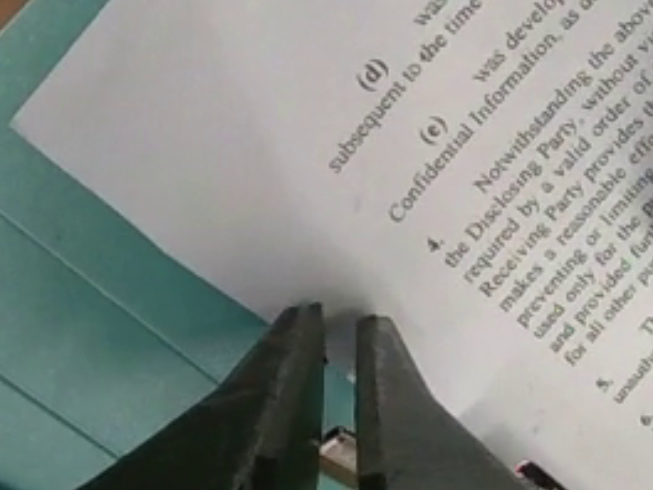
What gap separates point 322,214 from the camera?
0.495 ft

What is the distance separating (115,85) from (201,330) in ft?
0.137

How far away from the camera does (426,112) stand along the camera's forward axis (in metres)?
0.147

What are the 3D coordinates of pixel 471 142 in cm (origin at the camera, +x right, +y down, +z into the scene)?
(2.3, -1.6, 15.0)

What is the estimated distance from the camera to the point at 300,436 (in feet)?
0.317

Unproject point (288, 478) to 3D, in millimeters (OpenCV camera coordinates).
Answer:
(-3, 20, 87)

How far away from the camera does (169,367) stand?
0.520ft

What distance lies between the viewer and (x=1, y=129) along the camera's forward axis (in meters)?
0.140

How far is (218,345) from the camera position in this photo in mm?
158

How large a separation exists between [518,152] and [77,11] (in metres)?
0.069

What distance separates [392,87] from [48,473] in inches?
3.33

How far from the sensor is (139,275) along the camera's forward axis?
0.152 m

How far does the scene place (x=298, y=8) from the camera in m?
0.138

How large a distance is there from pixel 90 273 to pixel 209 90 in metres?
0.034

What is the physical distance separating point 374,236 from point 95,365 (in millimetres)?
49

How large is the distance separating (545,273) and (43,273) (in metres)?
0.080

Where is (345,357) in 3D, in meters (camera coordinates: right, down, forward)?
(0.002, 0.014, 0.122)

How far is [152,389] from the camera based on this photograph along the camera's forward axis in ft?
0.524
